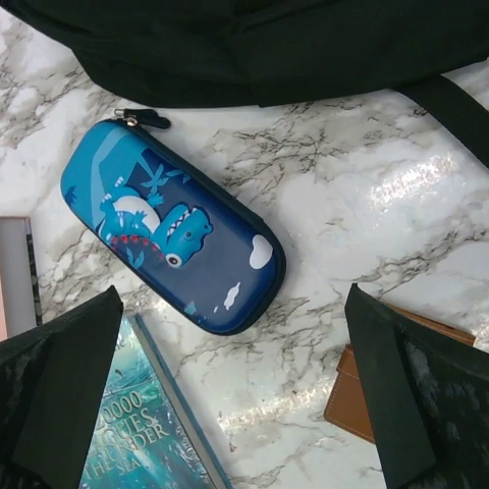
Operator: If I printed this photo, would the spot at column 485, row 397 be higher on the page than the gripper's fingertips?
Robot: No.
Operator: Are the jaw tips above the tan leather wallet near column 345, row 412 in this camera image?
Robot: Yes.
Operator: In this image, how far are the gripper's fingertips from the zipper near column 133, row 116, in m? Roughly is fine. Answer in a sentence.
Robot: The gap from the gripper tips to the zipper near column 133, row 116 is around 0.26 metres.
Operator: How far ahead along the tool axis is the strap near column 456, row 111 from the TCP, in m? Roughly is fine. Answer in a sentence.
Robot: The fingertips would draw even with the strap near column 456, row 111 after a forward move of 0.17 metres.
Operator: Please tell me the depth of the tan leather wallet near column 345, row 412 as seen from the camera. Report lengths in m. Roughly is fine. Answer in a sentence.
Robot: In this image, the depth of the tan leather wallet near column 345, row 412 is roughly 0.31 metres.
